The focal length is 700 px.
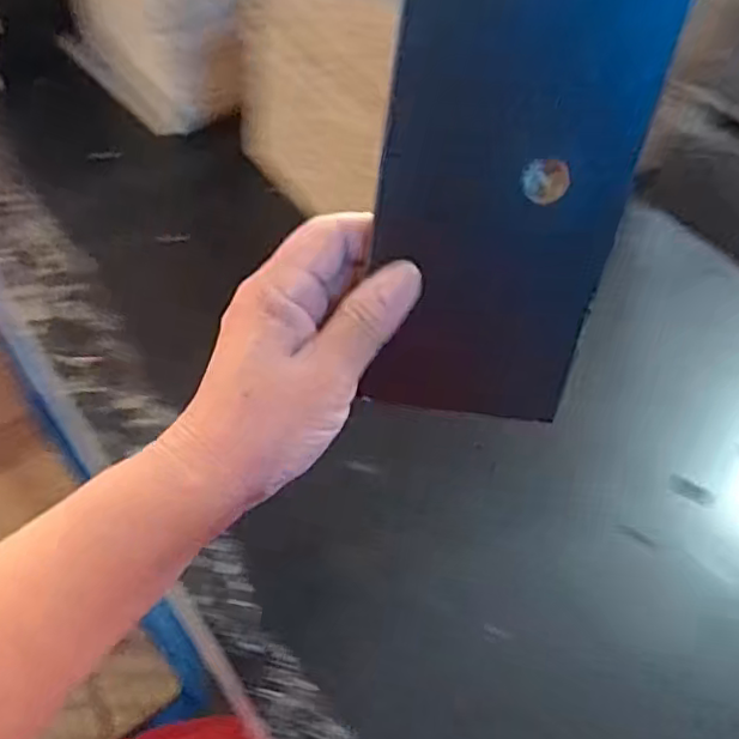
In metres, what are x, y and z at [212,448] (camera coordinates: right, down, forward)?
(-0.062, 0.032, 0.267)

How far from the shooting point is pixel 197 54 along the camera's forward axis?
63.0cm

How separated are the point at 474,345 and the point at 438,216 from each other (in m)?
0.053

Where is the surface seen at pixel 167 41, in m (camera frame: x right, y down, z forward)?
(-0.172, -0.260, 0.618)

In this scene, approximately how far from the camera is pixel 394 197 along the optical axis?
0.953 feet

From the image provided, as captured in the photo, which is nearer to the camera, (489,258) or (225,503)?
(225,503)

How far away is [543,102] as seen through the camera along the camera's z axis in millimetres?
284

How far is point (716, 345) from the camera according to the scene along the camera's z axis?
0.549m

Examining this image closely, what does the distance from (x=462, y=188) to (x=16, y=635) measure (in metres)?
0.243

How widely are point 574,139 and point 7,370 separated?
568 millimetres

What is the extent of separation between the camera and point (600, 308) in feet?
1.855

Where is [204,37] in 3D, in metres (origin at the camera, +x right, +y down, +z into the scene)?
(-0.142, -0.262, 0.623)

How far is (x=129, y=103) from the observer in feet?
2.267

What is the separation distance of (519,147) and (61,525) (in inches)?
8.77

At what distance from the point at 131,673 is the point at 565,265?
0.978 metres

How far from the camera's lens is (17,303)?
53.5 centimetres

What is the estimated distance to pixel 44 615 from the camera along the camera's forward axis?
0.804ft

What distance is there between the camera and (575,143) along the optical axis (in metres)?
0.286

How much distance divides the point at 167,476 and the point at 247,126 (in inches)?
17.36
